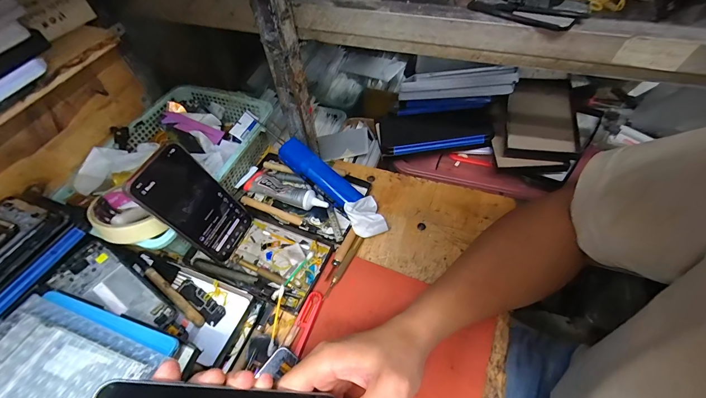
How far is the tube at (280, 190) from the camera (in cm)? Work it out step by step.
Endpoints: (247, 178), (329, 205)
Actual span ≈ 12.5 cm
Span in the image = √((329 - 247)² + (205 - 178)²) = 86 px
Focal length ≈ 310 px
Depth = focal length · actual span / span in the image = 310 · 12.5 / 86 = 45.1 cm
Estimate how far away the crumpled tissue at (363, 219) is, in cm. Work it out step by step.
Endpoints: (358, 199), (375, 236)
Actual span ≈ 5.3 cm
Span in the image = √((375 - 358)² + (236 - 199)²) = 41 px
Depth = focal length · actual span / span in the image = 310 · 5.3 / 41 = 40.1 cm
